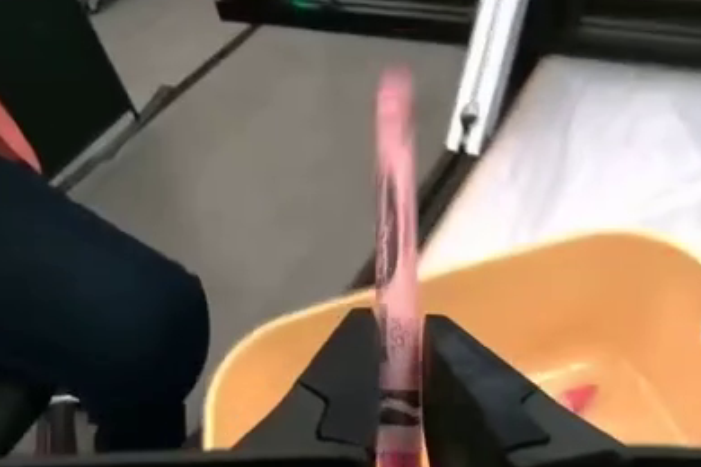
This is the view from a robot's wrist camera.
Tell me if the tool tip is pointed at the yellow bin located at x=610, y=304 with no more than 3.4cm of miss.
A) No
B) Yes
A
How far to go forward till I'm level with the pink crayon located at x=392, y=239?
0.6cm.
wrist camera: gripper needs up or down to point at the pink crayon located at x=392, y=239?
A) down
B) up
B
Robot, how far forward along the approach axis is the yellow bin located at x=610, y=304 from your fingertips?
A) 8.0cm
B) 15.7cm
A
